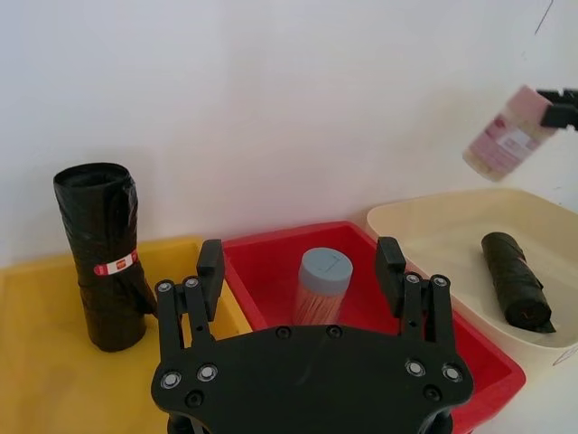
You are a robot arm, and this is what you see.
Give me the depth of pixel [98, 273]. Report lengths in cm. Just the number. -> 29
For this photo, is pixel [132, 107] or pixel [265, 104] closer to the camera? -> pixel [132, 107]
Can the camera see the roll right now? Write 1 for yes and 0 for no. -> 1
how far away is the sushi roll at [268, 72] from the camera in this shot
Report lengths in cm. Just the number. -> Not in this picture.
